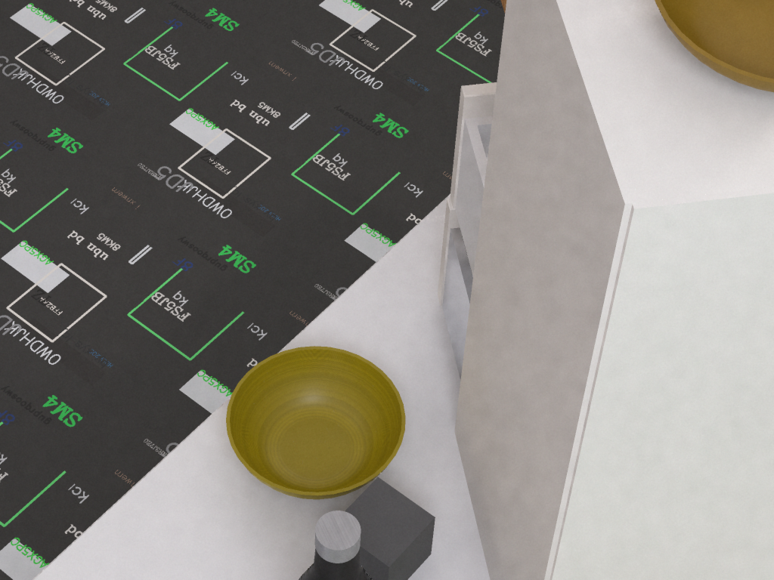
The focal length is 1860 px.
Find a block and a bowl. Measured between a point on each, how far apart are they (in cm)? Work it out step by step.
Block: pixel (391, 532), depth ≈ 141.6 cm
Bowl: pixel (315, 421), depth ≈ 153.8 cm
Difference in the image plane ≈ 9.9 cm
Depth difference = 153.8 − 141.6 = 12.2 cm
Straight-line distance = √(difference in the image plane² + depth difference²) = √(9.9² + 12.2²) = 15.7 cm
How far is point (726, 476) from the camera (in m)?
1.178
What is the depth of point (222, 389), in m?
2.296
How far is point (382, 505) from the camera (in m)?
1.430
